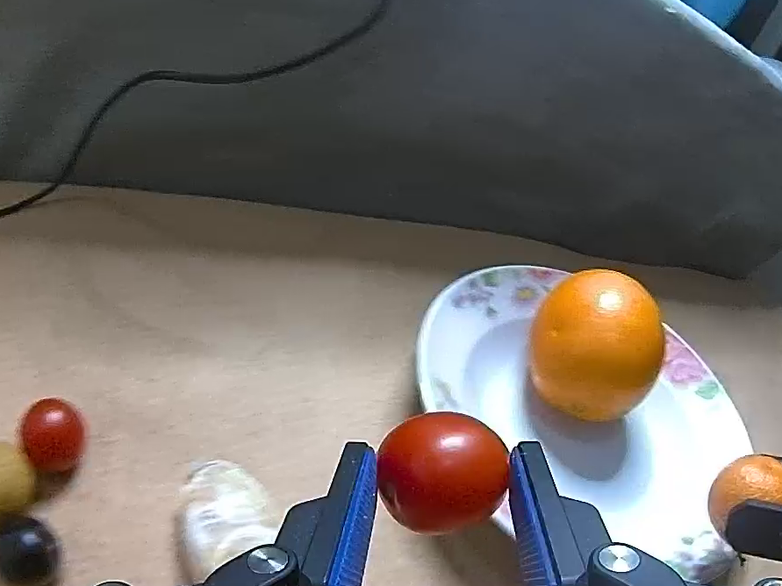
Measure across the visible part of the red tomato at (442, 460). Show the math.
Real span ≈ 2.9 cm
Opposite edges: (440, 411), (445, 532)
Span in the image = √((445 - 440)² + (532 - 411)²) = 121 px
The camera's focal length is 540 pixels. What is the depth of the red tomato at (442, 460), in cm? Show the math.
Distance = focal length · real span / span in the image = 540 · 2.9 / 121 = 12.9 cm
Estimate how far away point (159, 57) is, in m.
0.205
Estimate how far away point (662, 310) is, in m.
0.365
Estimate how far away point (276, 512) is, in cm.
16.9
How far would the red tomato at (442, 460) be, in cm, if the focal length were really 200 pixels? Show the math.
Distance = focal length · real span / span in the image = 200 · 2.9 / 121 = 4.8 cm
